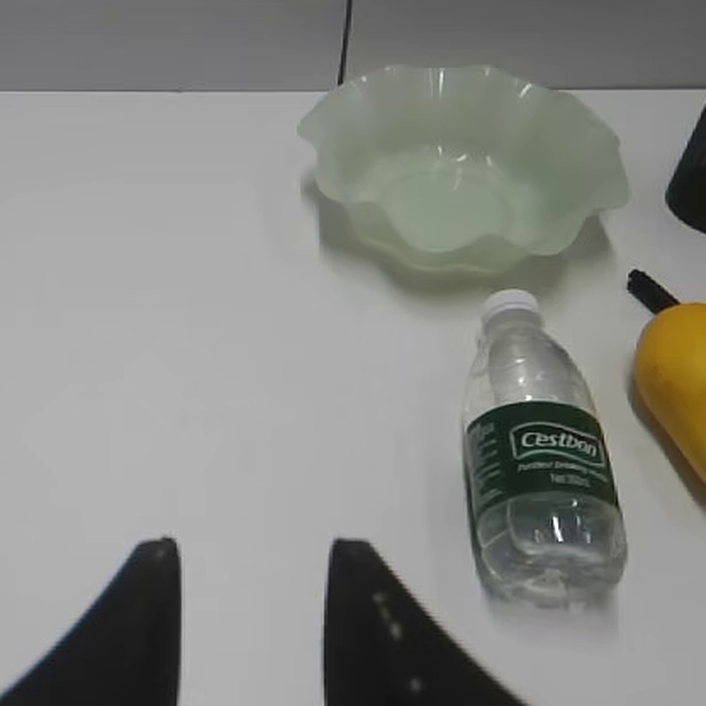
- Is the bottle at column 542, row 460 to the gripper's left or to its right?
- Right
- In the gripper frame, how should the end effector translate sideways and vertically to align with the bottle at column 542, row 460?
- Right by 0.134 m and down by 0.092 m
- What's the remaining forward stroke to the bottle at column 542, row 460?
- ~0.236 m
